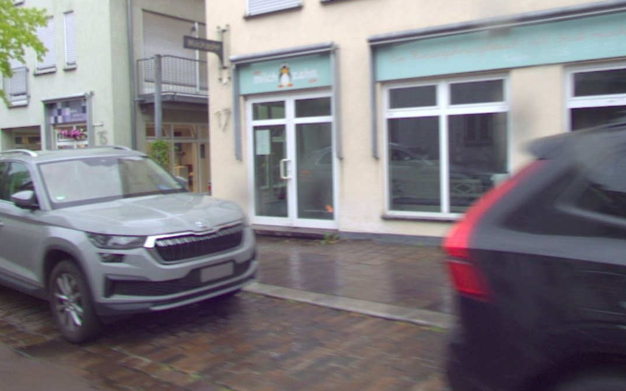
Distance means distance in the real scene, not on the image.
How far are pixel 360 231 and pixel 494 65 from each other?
3134 millimetres

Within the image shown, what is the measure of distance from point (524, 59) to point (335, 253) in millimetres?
4024

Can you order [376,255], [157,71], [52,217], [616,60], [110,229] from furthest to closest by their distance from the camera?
[157,71]
[376,255]
[616,60]
[52,217]
[110,229]

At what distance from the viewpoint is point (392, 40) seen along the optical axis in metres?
8.50

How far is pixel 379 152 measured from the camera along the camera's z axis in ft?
29.3

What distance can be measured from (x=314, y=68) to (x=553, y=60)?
143 inches

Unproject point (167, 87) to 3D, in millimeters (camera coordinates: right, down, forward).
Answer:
(-3894, -2785, 15377)

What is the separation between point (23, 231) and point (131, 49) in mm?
9635

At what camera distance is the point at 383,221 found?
9017mm

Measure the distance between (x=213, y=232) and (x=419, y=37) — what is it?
466 cm

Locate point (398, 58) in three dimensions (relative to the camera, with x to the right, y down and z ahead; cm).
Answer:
(126, -197, 858)

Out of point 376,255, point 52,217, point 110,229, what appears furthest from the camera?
point 376,255

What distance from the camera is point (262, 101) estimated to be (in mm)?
10200

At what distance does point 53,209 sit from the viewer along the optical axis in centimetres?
531

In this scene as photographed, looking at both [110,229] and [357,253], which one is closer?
[110,229]

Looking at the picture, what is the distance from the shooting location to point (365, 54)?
8.91 m

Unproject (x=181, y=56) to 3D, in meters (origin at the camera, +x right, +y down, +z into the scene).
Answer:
(-3.60, -3.69, 15.76)

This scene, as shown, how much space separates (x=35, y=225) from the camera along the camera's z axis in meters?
5.29

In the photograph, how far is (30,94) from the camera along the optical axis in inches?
619

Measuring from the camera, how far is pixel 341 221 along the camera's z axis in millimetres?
9460

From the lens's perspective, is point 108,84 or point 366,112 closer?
point 366,112

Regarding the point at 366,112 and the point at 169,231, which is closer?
the point at 169,231

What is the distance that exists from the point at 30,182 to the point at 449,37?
5.67 meters
